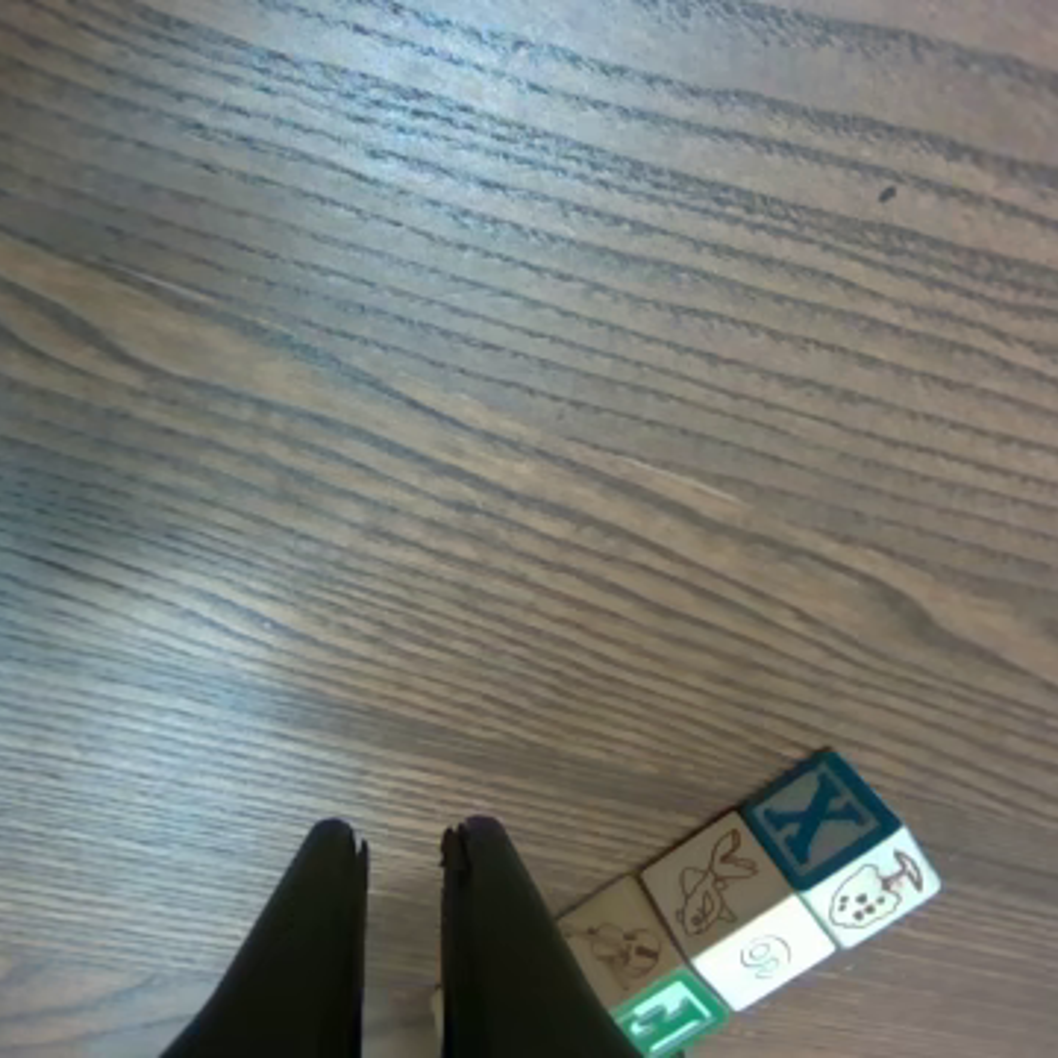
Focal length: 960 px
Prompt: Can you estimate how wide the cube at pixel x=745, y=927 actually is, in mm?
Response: 30 millimetres

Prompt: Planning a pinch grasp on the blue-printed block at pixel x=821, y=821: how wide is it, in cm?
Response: 2.8 centimetres

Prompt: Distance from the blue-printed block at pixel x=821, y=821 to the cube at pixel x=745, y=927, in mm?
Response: 32 millimetres

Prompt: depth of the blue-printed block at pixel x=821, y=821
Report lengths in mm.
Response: 235 millimetres

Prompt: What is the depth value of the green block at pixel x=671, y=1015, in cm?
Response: 23.8 centimetres

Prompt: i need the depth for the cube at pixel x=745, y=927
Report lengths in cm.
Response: 23.0 centimetres

